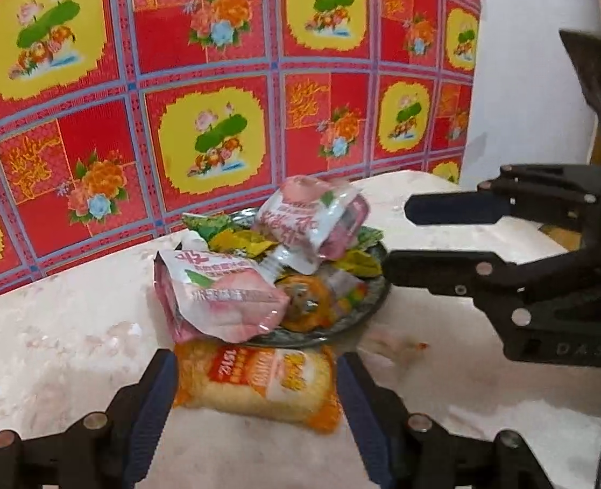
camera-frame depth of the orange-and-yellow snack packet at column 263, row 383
Somewhere near 15.8 cm.

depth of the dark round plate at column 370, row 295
Somewhere near 22.9 cm.

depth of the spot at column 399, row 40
Somewhere near 37.7 cm.

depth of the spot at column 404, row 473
Somewhere near 6.1 cm.

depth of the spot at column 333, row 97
Somewhere near 37.2 cm.

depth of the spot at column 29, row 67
Somewhere near 17.5 cm.

